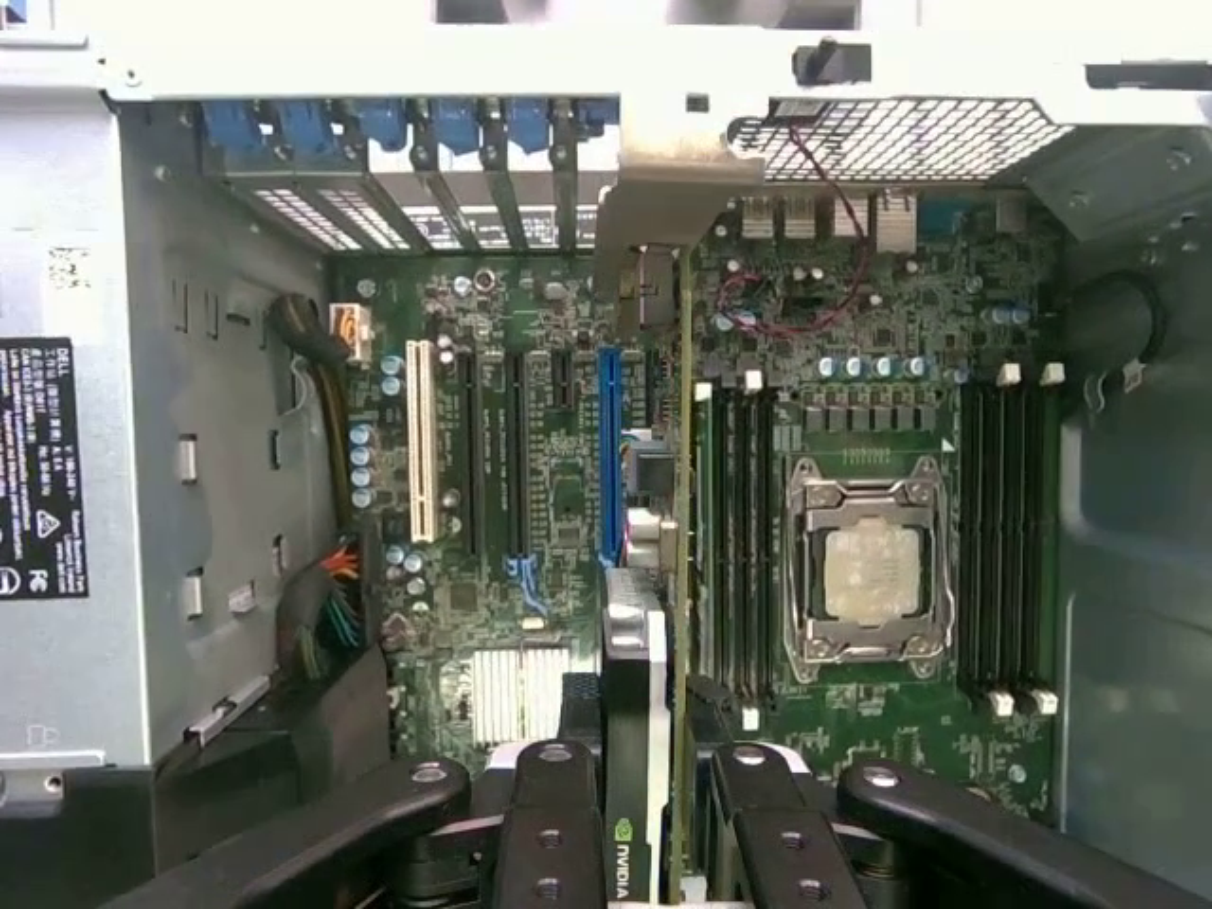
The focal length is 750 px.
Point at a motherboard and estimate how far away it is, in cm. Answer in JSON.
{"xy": [873, 415], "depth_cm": 33.0}
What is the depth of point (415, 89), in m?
0.175
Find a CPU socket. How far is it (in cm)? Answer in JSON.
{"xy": [868, 597], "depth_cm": 33.4}
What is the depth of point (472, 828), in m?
0.093
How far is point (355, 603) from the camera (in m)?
0.307
